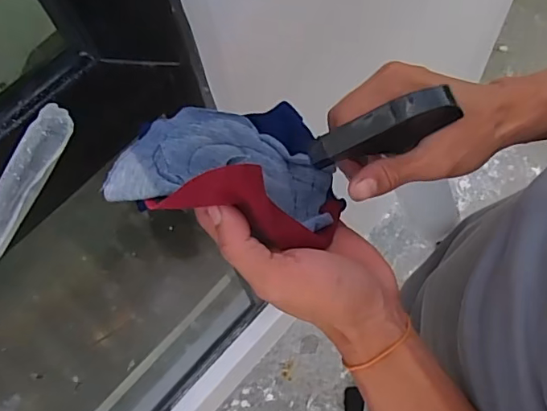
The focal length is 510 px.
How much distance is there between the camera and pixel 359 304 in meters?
0.278

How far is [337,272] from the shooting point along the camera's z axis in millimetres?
277

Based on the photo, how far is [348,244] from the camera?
0.320m

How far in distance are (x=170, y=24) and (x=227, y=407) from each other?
3.238 ft

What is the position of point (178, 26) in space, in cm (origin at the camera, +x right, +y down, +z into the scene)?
(-7.4, -13.9, 39.8)

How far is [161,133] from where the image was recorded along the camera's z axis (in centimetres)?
32.3

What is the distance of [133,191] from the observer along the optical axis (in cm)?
28.3

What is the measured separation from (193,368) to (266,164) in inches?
32.21

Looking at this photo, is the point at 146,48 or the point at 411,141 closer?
the point at 411,141

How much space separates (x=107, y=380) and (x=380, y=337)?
117.4cm

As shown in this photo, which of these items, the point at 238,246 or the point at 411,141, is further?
the point at 411,141

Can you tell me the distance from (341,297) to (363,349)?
3.5 cm

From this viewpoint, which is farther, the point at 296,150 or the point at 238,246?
the point at 296,150

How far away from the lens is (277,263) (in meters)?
0.272

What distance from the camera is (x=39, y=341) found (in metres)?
1.278

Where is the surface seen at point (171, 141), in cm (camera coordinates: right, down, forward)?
(-6.3, -4.0, 31.8)

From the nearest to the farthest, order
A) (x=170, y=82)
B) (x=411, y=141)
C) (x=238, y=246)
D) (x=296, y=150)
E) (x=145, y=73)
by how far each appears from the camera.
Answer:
(x=238, y=246) < (x=411, y=141) < (x=296, y=150) < (x=145, y=73) < (x=170, y=82)

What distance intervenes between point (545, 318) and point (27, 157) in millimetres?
290

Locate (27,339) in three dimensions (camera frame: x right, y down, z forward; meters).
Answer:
(-0.611, 0.332, 1.272)

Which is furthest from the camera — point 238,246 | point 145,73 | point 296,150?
point 145,73

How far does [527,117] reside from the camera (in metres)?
0.326

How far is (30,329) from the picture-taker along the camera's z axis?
127.5 centimetres

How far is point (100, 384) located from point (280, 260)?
1173mm
